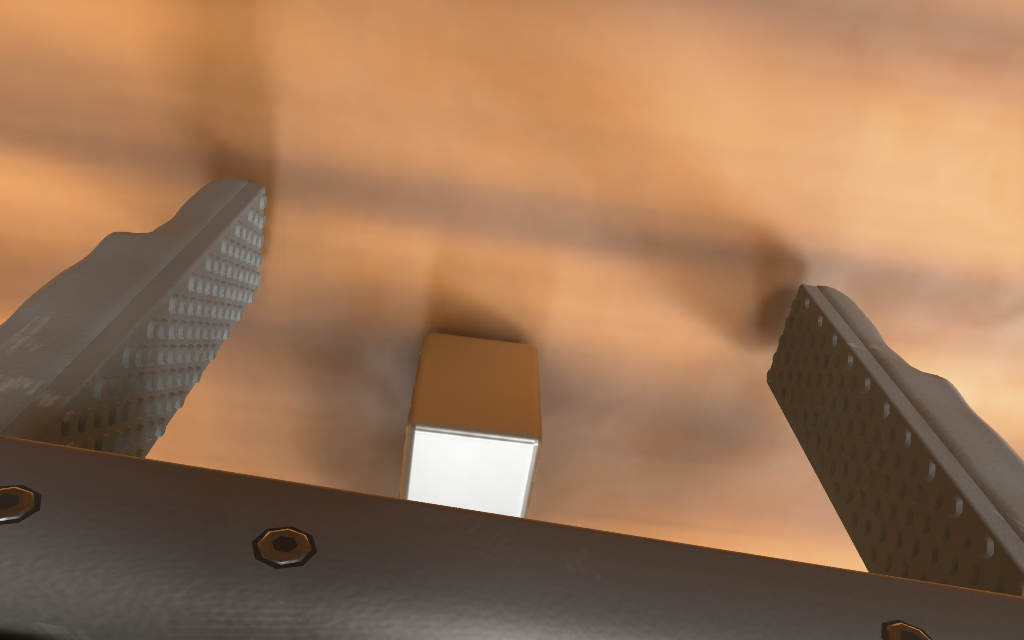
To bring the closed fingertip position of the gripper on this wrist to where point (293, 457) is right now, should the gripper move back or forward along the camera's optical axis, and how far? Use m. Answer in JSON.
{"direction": "forward", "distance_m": 0.028}

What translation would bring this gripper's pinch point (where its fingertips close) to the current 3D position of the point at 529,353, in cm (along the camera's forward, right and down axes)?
(0.7, 0.0, 1.4)

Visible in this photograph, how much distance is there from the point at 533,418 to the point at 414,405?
0.076 ft

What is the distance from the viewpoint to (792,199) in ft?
0.611

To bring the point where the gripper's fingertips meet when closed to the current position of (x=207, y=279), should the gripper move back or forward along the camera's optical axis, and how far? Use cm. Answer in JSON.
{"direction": "back", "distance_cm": 4.0}

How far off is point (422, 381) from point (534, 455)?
2.8cm

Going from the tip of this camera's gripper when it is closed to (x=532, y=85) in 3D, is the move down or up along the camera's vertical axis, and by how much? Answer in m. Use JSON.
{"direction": "up", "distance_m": 0.040}

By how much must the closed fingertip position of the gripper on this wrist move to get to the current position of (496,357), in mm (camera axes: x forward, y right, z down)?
(3, -7, 15)

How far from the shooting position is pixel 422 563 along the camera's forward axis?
0.069 meters

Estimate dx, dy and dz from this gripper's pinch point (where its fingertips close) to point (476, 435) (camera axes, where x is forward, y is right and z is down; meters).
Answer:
(-0.020, -0.010, 0.029)

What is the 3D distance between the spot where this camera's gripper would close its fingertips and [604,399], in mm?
38

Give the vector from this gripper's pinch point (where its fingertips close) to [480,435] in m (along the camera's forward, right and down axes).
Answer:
(-0.020, -0.009, 0.029)

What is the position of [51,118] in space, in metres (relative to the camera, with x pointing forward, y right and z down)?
(0.178, -0.093, -0.041)

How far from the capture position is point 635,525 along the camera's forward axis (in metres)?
0.223

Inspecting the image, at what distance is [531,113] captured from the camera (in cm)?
17.8

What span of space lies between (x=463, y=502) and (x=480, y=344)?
3.6cm

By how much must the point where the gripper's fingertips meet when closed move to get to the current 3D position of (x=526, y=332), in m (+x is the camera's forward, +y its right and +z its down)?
(0.014, 0.000, 0.010)

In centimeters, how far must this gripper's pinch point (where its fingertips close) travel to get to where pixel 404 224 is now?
3.0

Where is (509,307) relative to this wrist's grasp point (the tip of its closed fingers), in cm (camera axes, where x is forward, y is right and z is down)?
(1.1, -0.4, 0.4)

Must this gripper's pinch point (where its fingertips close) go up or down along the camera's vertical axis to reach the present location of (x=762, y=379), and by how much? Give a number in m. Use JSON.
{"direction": "down", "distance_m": 0.021}
